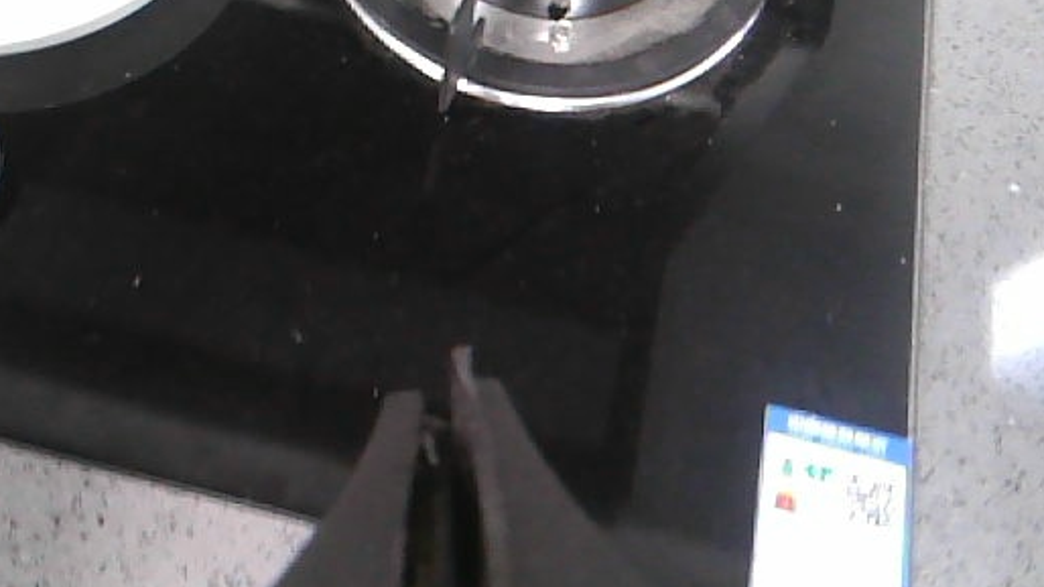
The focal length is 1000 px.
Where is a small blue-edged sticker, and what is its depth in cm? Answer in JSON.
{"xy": [835, 527], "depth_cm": 30.1}
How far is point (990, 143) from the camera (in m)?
0.370
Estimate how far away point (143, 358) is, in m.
0.307
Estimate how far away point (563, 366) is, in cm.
31.6
